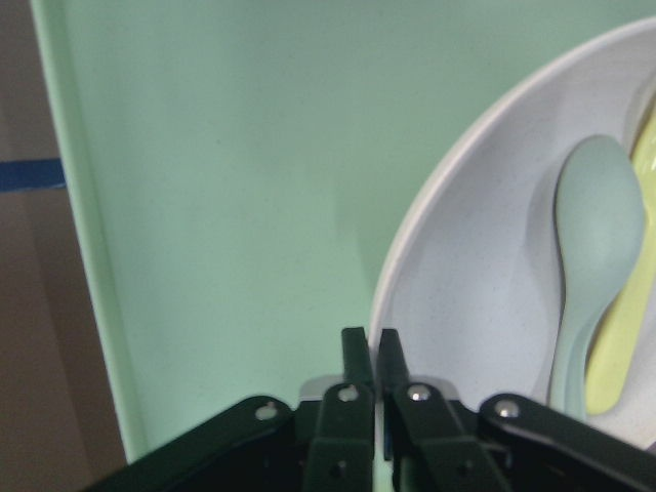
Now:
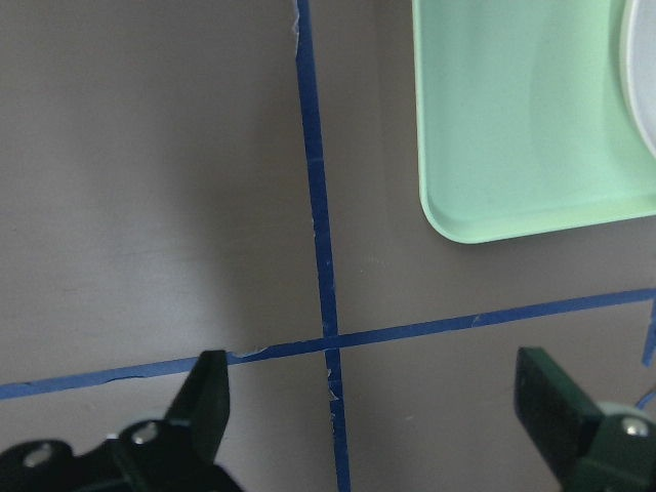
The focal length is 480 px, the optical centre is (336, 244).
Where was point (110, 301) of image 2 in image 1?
out of view
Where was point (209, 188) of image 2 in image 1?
out of view
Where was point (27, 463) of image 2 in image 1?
on the gripper
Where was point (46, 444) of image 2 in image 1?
on the gripper
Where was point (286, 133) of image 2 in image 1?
out of view
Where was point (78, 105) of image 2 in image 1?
out of view
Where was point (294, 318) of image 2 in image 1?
out of view
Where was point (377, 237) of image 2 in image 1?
out of view
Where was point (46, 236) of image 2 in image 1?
out of view
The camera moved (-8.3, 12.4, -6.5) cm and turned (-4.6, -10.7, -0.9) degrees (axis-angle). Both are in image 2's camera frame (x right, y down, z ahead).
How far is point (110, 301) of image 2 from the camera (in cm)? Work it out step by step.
Match in image 1: out of view, so can't triangulate
Estimated depth ≈ 28.1 cm
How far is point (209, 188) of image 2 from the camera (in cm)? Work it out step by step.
Match in image 1: out of view, so can't triangulate
Estimated depth ≈ 26.7 cm
